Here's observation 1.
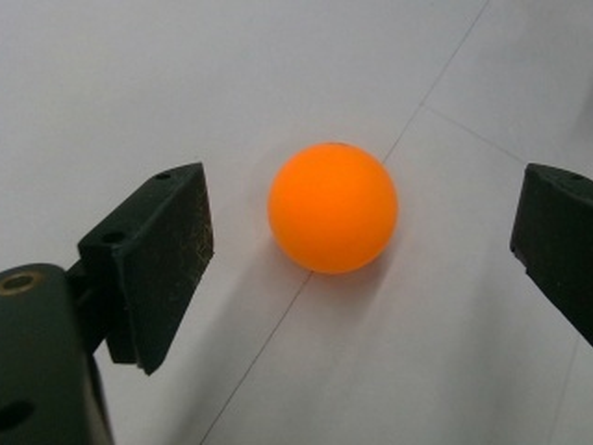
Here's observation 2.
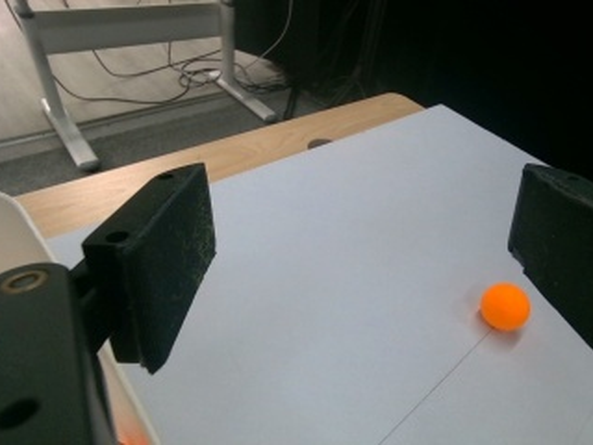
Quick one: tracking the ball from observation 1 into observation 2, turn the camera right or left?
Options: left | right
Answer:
right
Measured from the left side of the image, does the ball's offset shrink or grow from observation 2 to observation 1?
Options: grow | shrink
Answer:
shrink
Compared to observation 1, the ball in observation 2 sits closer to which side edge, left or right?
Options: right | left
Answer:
right
